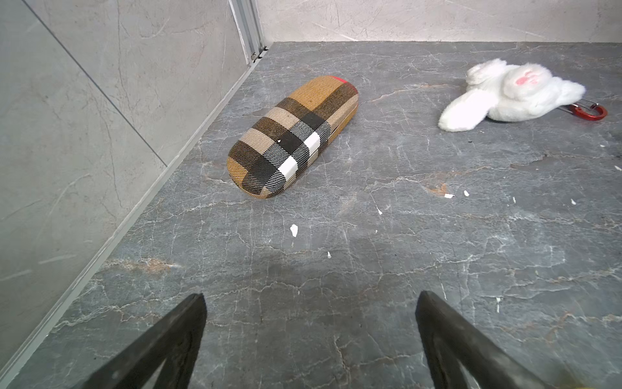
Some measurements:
(1) Which side edge, left or right, could the white plush rabbit reach with the shorter sideways trip?
Solution: right
(2) In the camera's view, which way, left or right, should the white plush rabbit be pushed to move it toward the gripper?
Solution: left
